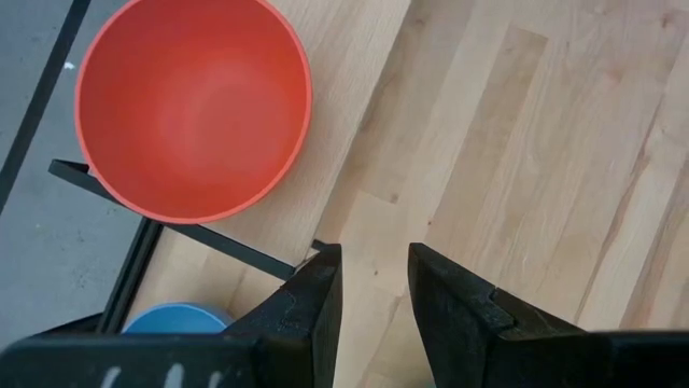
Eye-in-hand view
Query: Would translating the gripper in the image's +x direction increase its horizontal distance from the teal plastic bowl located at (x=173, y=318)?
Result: Yes.
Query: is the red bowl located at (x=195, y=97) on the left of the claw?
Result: Yes.
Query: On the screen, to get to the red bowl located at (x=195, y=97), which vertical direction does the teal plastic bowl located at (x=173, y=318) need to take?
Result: up
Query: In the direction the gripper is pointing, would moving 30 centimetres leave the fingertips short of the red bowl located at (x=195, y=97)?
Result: No.
